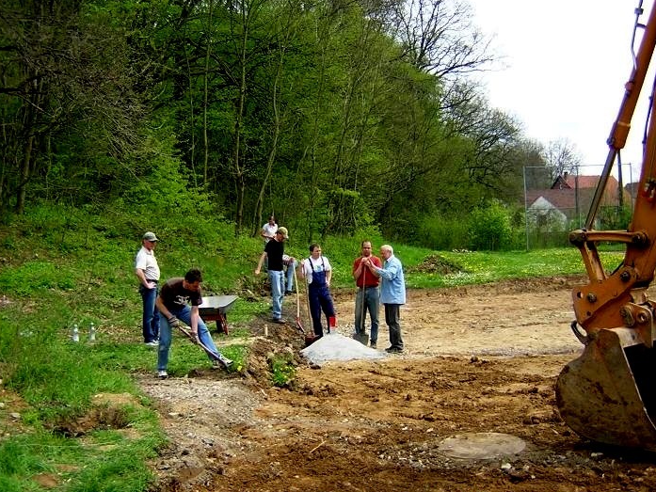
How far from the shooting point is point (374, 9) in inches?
1070

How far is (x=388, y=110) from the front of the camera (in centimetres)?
3334

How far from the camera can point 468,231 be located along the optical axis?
38.8 meters

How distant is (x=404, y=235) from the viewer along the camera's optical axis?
39.0 meters

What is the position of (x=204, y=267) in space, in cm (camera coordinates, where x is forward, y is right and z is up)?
(1760, -313, -55)

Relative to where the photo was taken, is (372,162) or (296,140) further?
(372,162)

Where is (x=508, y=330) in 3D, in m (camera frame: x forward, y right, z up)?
(13.39, 3.51, -1.64)

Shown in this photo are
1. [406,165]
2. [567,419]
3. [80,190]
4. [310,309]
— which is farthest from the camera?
[406,165]

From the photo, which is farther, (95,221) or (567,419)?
(95,221)

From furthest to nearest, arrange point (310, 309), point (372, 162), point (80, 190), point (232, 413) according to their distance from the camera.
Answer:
point (372, 162) > point (80, 190) > point (310, 309) > point (232, 413)

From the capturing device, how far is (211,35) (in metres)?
21.7

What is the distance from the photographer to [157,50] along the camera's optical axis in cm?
2064

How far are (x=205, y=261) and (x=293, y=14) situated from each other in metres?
9.18

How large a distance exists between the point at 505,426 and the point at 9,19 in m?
9.74

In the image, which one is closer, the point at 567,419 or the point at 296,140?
the point at 567,419

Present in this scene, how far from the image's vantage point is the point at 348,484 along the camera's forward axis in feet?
17.7

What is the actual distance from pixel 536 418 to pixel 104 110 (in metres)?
8.72

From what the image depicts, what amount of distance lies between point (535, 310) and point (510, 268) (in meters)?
9.49

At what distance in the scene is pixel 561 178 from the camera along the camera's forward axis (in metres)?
38.3

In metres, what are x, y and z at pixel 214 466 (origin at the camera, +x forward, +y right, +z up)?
(5.81, -0.96, -1.85)

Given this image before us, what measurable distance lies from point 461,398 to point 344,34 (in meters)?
19.4

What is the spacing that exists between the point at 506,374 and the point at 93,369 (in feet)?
17.1

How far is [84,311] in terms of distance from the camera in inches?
499
